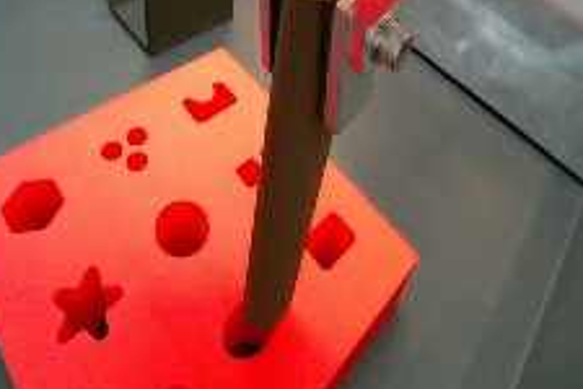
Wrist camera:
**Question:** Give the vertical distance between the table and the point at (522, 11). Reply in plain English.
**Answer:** The point at (522, 11) is 7.1 cm above the table.

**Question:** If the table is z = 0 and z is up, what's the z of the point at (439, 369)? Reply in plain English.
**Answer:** The point at (439, 369) is 0.0 cm above the table.

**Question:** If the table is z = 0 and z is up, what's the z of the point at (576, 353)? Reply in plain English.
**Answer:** Measured up from the table, the point at (576, 353) is at 4.4 cm.

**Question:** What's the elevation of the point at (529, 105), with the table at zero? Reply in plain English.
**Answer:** Relative to the table, the height of the point at (529, 105) is 2.2 cm.

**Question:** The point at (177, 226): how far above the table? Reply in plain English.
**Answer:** Relative to the table, the height of the point at (177, 226) is 3.0 cm.

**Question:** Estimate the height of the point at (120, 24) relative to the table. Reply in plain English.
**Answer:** Relative to the table, the height of the point at (120, 24) is 0.0 cm.

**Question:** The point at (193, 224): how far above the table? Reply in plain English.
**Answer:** The point at (193, 224) is 3.3 cm above the table.

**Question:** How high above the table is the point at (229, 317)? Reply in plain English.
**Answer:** Relative to the table, the height of the point at (229, 317) is 4.5 cm.

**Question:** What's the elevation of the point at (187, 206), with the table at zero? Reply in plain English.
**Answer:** Relative to the table, the height of the point at (187, 206) is 4.5 cm.

